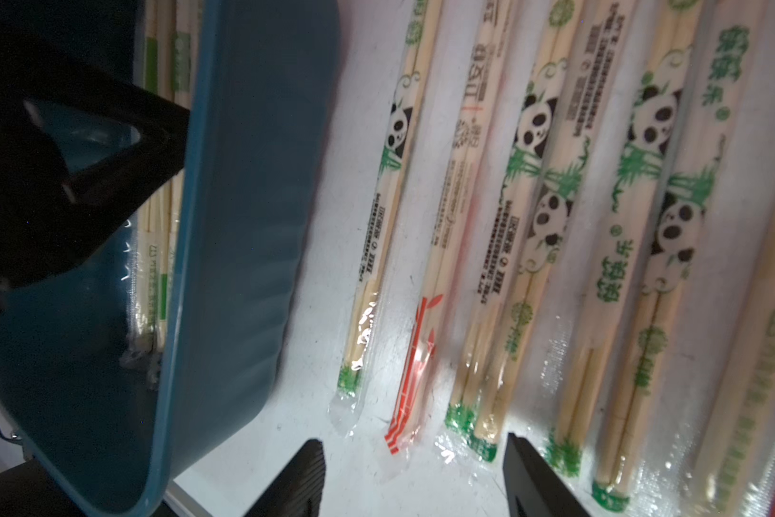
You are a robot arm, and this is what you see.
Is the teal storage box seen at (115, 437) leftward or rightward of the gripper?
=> left
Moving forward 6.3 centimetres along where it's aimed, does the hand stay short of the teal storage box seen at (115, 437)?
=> no
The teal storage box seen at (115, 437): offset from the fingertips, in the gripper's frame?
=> 15.5 centimetres to the left, 5.3 centimetres down, 4.6 centimetres forward
